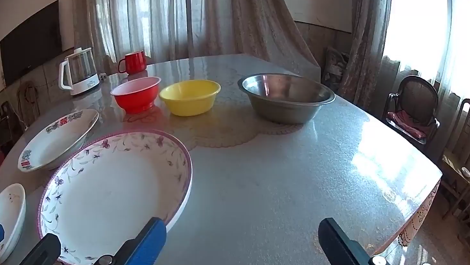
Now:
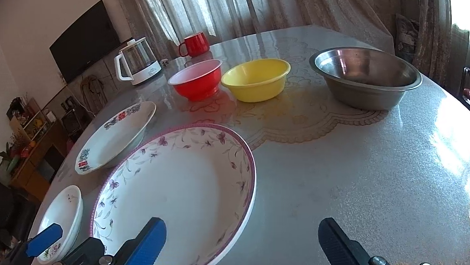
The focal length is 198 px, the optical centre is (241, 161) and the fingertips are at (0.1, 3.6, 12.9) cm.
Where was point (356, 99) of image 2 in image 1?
[276, 114]
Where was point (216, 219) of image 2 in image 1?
[157, 207]
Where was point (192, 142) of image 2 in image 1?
[132, 146]
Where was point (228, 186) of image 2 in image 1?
[166, 179]
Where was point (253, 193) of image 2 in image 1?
[190, 181]
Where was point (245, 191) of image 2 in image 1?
[182, 181]
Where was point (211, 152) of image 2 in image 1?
[149, 154]
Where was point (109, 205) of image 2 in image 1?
[54, 201]
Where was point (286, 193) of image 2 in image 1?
[217, 184]
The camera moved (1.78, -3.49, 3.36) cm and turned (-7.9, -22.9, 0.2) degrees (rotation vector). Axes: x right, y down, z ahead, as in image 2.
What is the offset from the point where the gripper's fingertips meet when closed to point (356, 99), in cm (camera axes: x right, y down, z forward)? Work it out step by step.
Same point in image 1: (276, 114)
Lens distortion: too large to triangulate
Depth ≈ 21.3 cm
Right of the camera ≈ 14.8 cm
Down from the camera ≈ -8.0 cm
From the fingertips = (right, down, depth) - fingertips = (14.8, -8.0, 21.3) - (0.1, 3.6, 12.9) = (14.7, -11.6, 8.4) cm
Between the fingers? no
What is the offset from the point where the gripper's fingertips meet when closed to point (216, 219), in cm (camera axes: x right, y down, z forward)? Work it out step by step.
Same point in image 1: (157, 207)
Lens distortion: small
Corrected for the turn = (157, 207) rotated by (7.9, 22.9, -0.2) degrees = (242, 176)
Parallax in y = 176 - 219 = -43 px
Pixels from centre = 176 - 161 = 15 px
Depth = (focal length × move down - pixels from centre × move ahead) / parallax = (198 × (-3.49) - 15 × 3.36) / (-43) = (-691.02 - 50.4) / (-43) = -741.42 / (-43) = 17.2 cm
Right of the camera ≈ -2.3 cm
Down from the camera ≈ 5.2 cm
From the fingertips = (right, down, depth) - fingertips = (-2.3, 5.2, 17.2) - (0.1, 3.6, 12.9) = (-2.4, 1.6, 4.3) cm
Between the fingers? no
